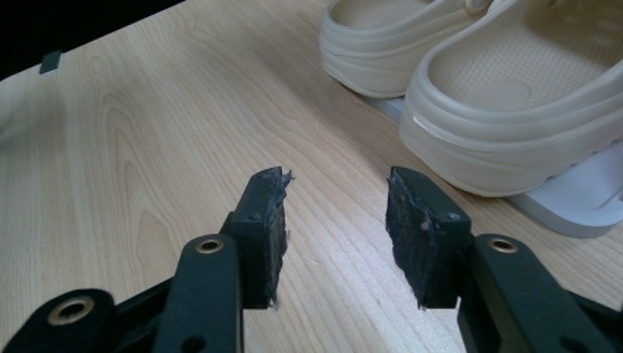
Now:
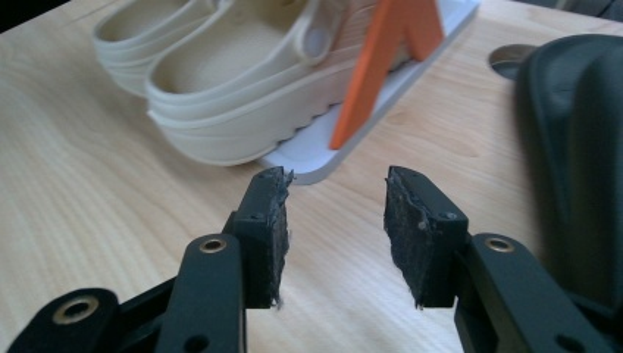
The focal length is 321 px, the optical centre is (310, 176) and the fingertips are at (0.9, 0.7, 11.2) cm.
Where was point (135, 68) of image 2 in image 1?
[368, 60]
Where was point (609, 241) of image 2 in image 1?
out of view
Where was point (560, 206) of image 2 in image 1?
out of view
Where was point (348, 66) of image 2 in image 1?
out of view
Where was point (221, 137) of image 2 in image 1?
[507, 166]
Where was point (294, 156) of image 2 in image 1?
[567, 200]
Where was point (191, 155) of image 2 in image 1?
[449, 176]
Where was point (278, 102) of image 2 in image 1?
[588, 134]
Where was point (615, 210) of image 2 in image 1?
out of view
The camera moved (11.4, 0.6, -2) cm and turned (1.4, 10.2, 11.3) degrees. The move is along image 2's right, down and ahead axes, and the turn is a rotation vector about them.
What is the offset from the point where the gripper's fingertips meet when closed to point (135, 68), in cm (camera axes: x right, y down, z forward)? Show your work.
In image 1: (368, 60)
Lens distortion: small
Corrected for the turn = (368, 60) rotated by (-1.4, -10.2, -11.3) degrees = (288, 66)
Parallax in x = 288 - 135 = 153 px
Pixels from centre = 288 - 310 = -22 px
Depth = (focal length * move right - pixels from centre * move ahead) / parallax = (321 * 11.4 - (-22) * (-2)) / 153 = (3659.4 - 44) / 153 = 3615.4 / 153 = 23.6 cm
Right of the camera ~ -13.0 cm
Down from the camera ~ -8.0 cm
From the fingertips = (right, down, depth) - fingertips = (-13.0, -8.0, 23.6) - (0.9, 0.7, 11.2) = (-13.9, -8.7, 12.4) cm
Between the fingers? no
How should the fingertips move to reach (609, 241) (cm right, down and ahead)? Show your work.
In image 1: out of view, so can't triangulate
Depth ~ 11.8 cm
Right of the camera = (x - centre x) * depth / focal length = (609 - 310) * 11.8 / 321 = 11.0 cm
Down from the camera = (y - centre y) * depth / focal length = (241 - 176) * 11.8 / 321 = 2.4 cm
From the fingertips = (right, down, depth) - fingertips = (11.0, 2.4, 11.8) - (0.9, 0.7, 11.2) = (10.1, 1.7, 0.6) cm
Between the fingers? no
